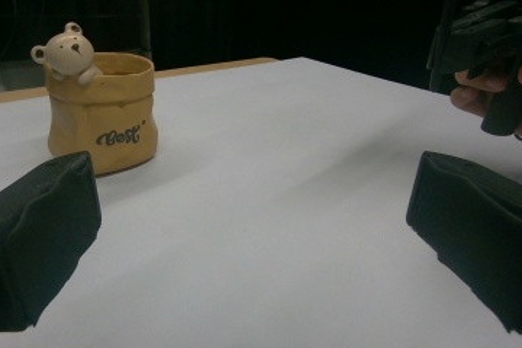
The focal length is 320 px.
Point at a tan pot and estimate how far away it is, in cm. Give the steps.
Location: (103, 125)
Endpoints: (53, 115), (151, 111)
Apparent size = sqrt((151 - 53)**2 + (115 - 111)**2) = 98 px
Real size ~ 6.9 cm
Distance = focal length * real size / apparent size = 320 * 6.9 / 98 = 22.5 cm
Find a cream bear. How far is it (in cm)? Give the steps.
Location: (67, 54)
Endpoints: (52, 71), (90, 44)
Apparent size = sqrt((90 - 52)**2 + (71 - 44)**2) = 47 px
Real size ~ 2.8 cm
Distance = focal length * real size / apparent size = 320 * 2.8 / 47 = 19.1 cm
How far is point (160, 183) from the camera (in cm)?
24.4
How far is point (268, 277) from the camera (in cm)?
17.5
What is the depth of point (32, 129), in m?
0.30
